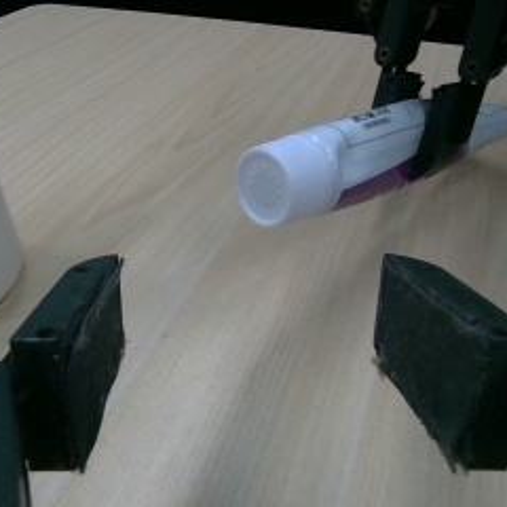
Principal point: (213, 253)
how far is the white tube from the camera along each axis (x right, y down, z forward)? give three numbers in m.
(0.035, -0.028, 0.155)

